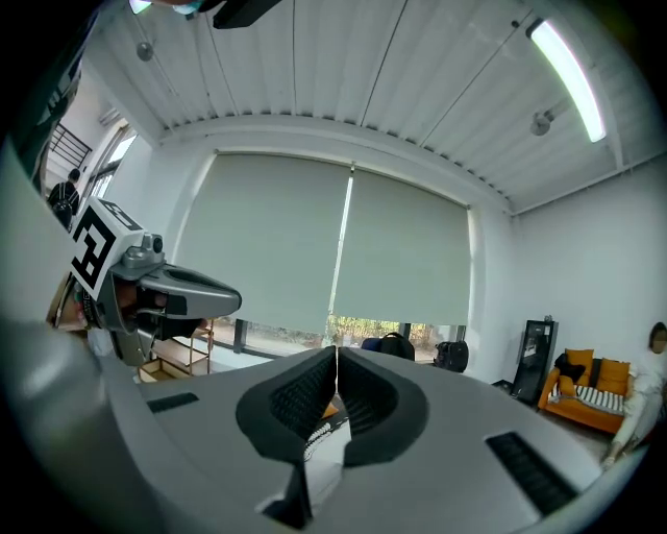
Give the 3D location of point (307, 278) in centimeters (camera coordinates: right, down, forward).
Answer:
(-29.3, 12.6, 169.8)

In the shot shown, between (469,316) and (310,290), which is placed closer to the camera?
(310,290)

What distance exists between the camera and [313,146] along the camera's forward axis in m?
1.777

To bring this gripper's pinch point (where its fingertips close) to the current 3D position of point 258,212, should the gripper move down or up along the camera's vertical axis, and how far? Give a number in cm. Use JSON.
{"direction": "up", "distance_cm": 71.3}

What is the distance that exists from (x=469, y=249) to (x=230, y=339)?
3698mm

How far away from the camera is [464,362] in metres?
1.657

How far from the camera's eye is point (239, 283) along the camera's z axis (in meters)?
1.597

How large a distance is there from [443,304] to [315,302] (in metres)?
1.723

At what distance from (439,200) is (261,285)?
9.216 feet

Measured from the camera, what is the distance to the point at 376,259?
1.837 meters

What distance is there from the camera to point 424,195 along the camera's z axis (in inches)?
83.22

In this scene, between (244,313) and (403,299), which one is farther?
(403,299)

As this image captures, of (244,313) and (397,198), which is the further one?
(397,198)

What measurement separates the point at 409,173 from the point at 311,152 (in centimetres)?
138.5

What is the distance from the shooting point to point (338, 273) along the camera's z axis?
174.3 centimetres

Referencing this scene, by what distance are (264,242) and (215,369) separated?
1.455m

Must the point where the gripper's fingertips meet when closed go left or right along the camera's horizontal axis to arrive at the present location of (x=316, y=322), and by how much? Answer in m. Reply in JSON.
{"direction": "left", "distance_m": 0.194}

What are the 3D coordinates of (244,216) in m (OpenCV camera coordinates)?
(-1.089, -0.612, 1.711)

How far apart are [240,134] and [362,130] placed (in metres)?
1.679

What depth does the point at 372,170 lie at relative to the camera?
78.57 inches

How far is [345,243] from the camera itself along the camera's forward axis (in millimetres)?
1804

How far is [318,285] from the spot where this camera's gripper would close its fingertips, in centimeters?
161.1

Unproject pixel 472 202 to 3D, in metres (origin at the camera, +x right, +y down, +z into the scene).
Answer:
(2.386, -1.121, 2.132)

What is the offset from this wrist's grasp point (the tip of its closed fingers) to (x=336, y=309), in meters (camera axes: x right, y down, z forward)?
(0.018, 0.399, 1.577)

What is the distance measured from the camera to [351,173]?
196.8 cm
